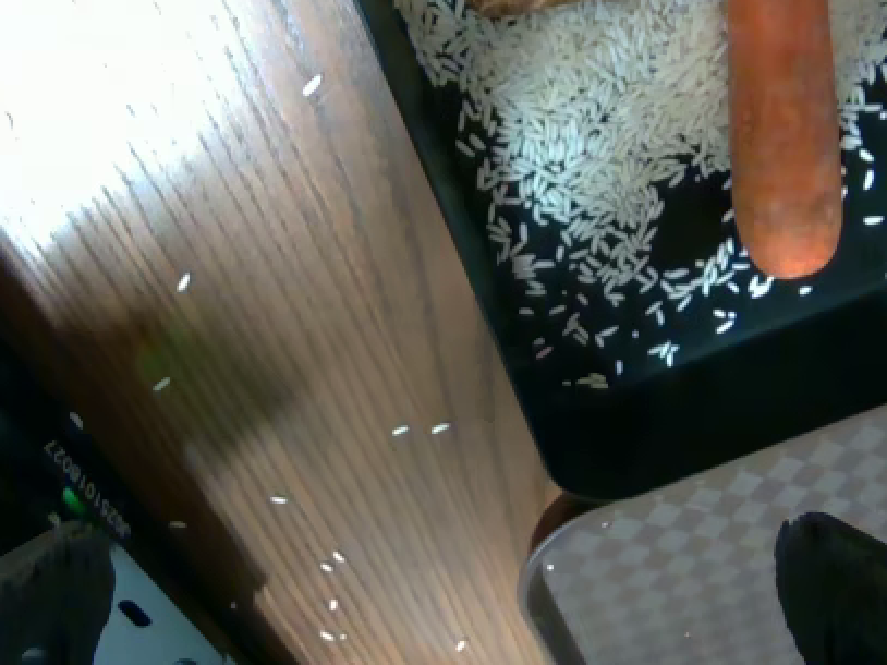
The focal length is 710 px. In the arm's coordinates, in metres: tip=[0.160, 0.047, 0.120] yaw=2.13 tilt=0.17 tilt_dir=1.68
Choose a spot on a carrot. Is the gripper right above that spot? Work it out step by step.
Carrot: at (785, 162)
Where the gripper would land: (374, 192)
Offset right in the image ≈ 0.107 m
Offset up in the image ≈ 0.017 m
Image right, in the arm's axes = (cos(yaw), sin(yaw)) = (cos(2.13), sin(2.13)) = (-0.531, 0.848)
Image up, in the arm's axes = (-sin(yaw), cos(yaw)) = (-0.848, -0.531)
Move = offset right × image right + offset up × image up = 0.107 × (-0.531, 0.848) + 0.017 × (-0.848, -0.531) = (-0.071, 0.082) m
Goal = tip + move = (0.160, 0.047) + (-0.071, 0.082) = (0.089, 0.129) m
Length of the move = √((-0.071)² + 0.082²) = 0.108 m
Lined up (within 0.02 m)? 0.108 ≥ 0.02, so no
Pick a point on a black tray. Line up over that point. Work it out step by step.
Black tray: at (835, 349)
Where the gripper would land: (374, 192)
Offset right in the image ≈ 0.155 m
Offset up in the image ≈ -0.057 m
Image right, in the arm's axes = (cos(yaw), sin(yaw)) = (cos(2.13), sin(2.13)) = (-0.531, 0.848)
Image up, in the arm's axes = (-sin(yaw), cos(yaw)) = (-0.848, -0.531)
Move = offset right × image right + offset up × image up = 0.155 × (-0.531, 0.848) + (-0.057) × (-0.848, -0.531) = (-0.034, 0.162) m
Goal = tip + move = (0.160, 0.047) + (-0.034, 0.162) = (0.126, 0.209) m
Length of the move = √((-0.034)² + 0.162²) = 0.166 m
Lined up to begin with (within 0.02 m)? 0.166 ≥ 0.02, so no
